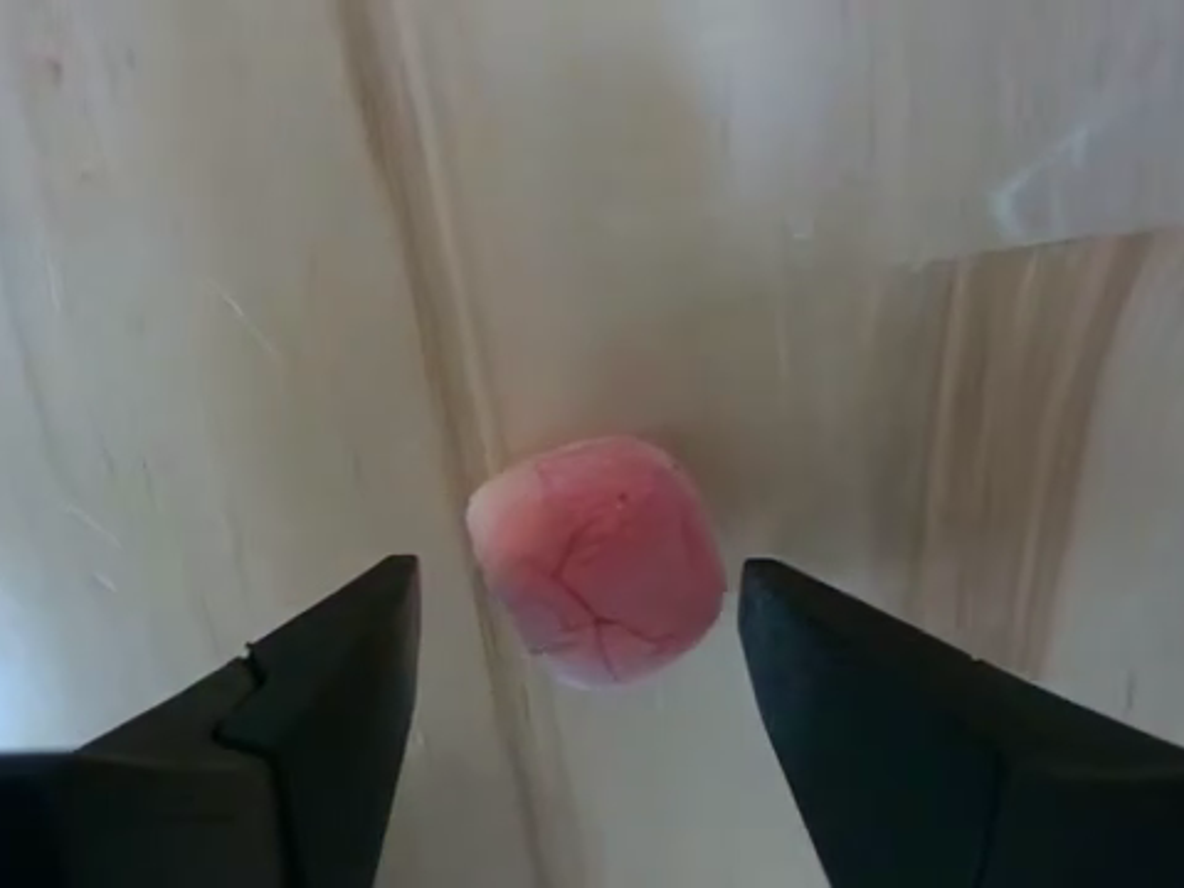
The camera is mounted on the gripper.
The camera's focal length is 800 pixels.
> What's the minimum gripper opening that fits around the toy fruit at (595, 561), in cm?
approx. 2.7 centimeters
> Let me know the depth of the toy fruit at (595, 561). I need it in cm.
approx. 9.2 centimeters
